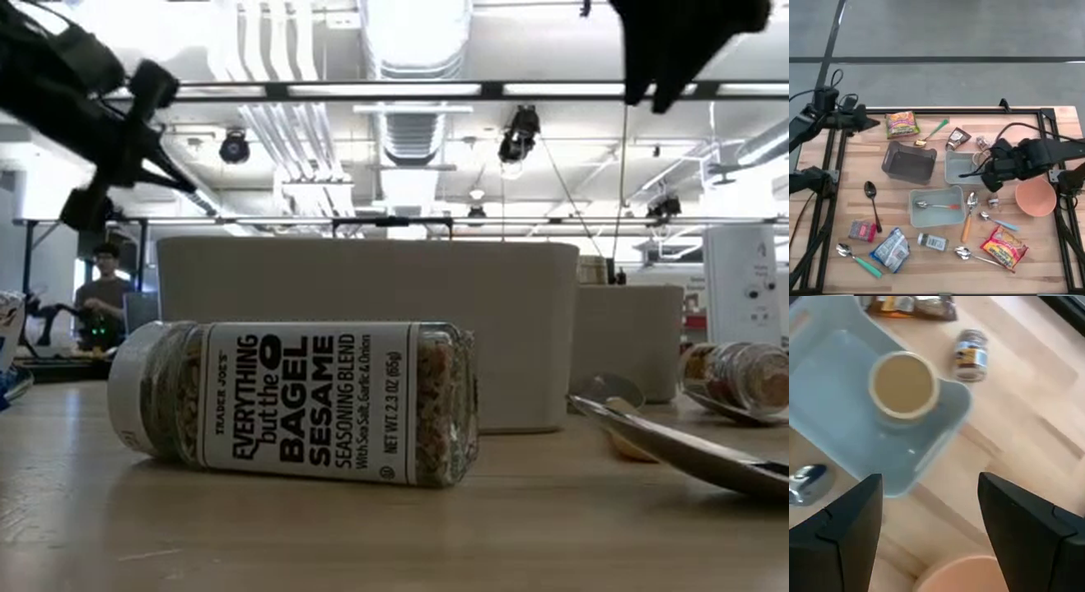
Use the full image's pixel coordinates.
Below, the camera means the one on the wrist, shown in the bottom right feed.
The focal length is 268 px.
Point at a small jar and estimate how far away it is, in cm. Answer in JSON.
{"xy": [970, 355], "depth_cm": 31.6}
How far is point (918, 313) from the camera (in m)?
0.344
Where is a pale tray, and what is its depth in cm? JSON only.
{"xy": [806, 378], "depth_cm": 32.0}
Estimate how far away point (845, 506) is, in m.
0.075
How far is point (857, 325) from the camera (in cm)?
30.9
